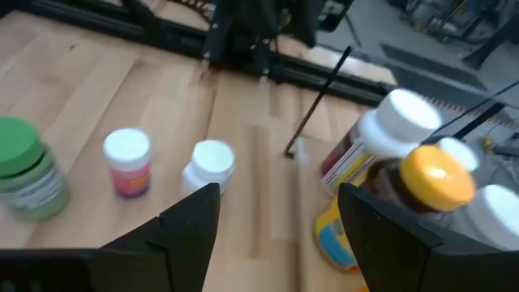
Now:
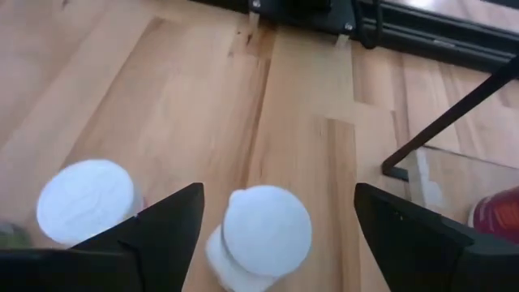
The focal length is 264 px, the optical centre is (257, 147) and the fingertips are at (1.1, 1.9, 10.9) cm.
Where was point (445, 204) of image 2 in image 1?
[310, 164]
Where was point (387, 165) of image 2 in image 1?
[286, 151]
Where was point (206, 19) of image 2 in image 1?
[173, 62]
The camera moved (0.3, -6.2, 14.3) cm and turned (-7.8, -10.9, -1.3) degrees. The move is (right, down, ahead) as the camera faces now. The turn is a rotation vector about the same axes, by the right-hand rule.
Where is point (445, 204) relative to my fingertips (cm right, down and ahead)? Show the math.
In image 1: (310, 164)
Lens distortion: small
Without the rotation = (310, 164) rotated by (7.8, 10.9, 1.3) degrees = (365, 130)
Shift in x = 365 − 445 = -80 px
Pixels from centre = 365 − 257 = 108 px
Depth = (focal length × move right − pixels from centre × move ahead) ÷ shift = (264 × 0.3 − 108 × 14.3) ÷ (-80) = (79.2 − 1544.4) ÷ (-80) = -1465.2 ÷ (-80) = 18.3 cm
Right of the camera ≈ 13.2 cm
Down from the camera ≈ 4.0 cm
From the fingertips = (right, down, depth) − fingertips = (13.2, 4.0, 18.3) − (1.1, 1.9, 10.9) = (12.1, 2.1, 7.4) cm
Would closing now pinch that exact spot? no
